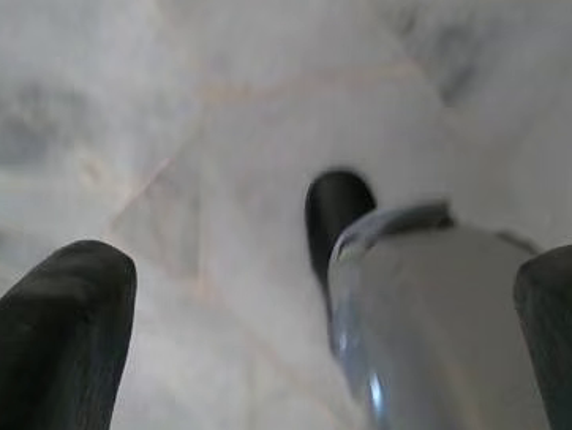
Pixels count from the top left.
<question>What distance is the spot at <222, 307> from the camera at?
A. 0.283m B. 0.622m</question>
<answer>B</answer>
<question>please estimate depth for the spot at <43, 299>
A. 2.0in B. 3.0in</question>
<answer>B</answer>
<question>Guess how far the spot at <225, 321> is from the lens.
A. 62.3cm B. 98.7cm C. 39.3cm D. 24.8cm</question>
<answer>A</answer>
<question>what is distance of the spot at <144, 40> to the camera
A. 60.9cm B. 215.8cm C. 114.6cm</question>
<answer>A</answer>
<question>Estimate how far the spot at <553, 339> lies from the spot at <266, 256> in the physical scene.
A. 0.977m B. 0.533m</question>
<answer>B</answer>
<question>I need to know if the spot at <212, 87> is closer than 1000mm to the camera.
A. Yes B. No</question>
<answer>A</answer>
